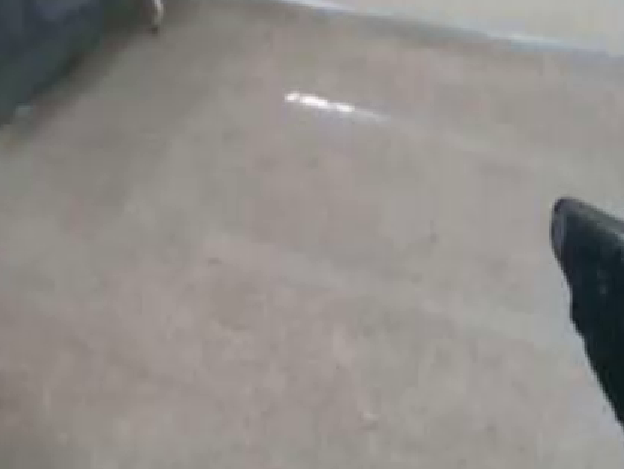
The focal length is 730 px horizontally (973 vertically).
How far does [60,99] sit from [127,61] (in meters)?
0.170

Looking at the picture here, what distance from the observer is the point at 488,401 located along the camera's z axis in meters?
0.784

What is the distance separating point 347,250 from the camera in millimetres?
939

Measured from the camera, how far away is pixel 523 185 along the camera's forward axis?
44.63 inches

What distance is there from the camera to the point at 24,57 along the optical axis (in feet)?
3.398

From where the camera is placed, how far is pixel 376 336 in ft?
2.720

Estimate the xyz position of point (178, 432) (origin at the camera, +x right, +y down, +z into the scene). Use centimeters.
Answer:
(-12.5, 13.9, 67.4)

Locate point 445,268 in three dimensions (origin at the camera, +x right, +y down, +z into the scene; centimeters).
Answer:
(15.7, 3.1, 94.5)

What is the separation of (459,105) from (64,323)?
2.592 feet

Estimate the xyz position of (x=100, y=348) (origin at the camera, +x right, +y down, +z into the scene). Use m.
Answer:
(-0.218, 0.089, 0.731)

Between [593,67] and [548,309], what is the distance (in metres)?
0.731

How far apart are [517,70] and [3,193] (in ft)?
3.192

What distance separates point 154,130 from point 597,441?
2.135 ft

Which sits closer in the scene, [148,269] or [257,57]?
[148,269]

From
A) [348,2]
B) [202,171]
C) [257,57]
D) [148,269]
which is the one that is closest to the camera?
[148,269]

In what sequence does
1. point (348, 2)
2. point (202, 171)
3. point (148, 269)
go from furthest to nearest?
1. point (348, 2)
2. point (202, 171)
3. point (148, 269)

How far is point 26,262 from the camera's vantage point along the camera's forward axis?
81.0cm

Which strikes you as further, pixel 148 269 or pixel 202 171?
pixel 202 171

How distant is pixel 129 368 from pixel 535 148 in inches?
29.66

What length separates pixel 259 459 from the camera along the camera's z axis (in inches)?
26.41

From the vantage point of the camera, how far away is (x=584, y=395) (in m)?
0.813

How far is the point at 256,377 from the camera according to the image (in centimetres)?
75.0
